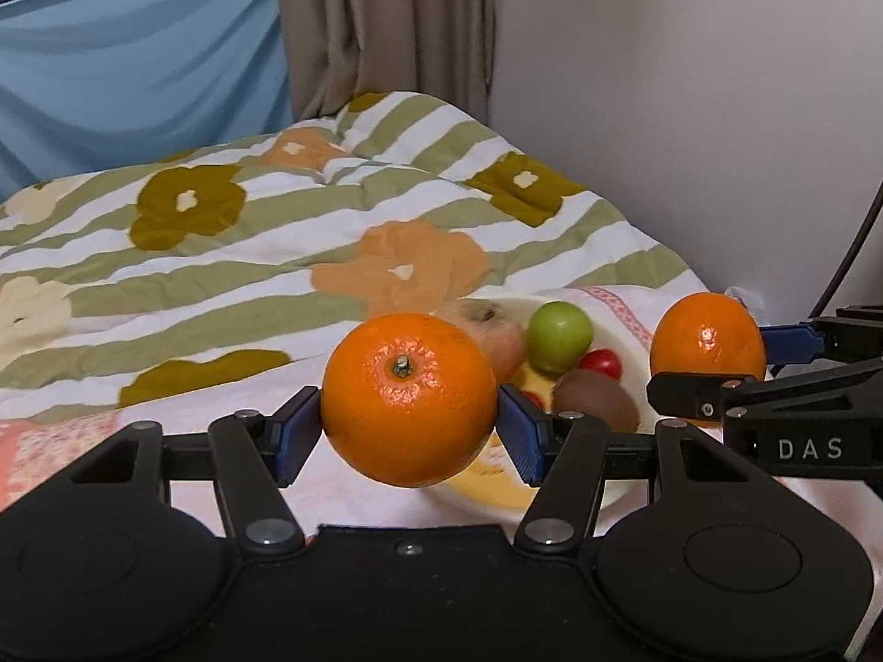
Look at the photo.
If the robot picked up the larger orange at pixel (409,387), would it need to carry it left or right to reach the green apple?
Right.

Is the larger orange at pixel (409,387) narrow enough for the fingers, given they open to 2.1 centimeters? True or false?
False.

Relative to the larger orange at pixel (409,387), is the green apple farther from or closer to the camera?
Farther.

